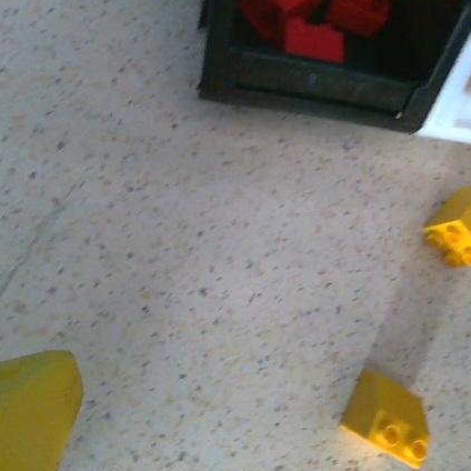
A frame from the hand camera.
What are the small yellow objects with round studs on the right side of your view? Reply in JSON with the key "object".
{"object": "toy building blocks"}
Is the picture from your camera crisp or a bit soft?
The picture is a bit soft and grainy, without crisp fine detail.
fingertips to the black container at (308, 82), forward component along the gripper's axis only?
5.8 in.
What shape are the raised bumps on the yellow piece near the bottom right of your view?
The raised bumps are round, like short cylinders.
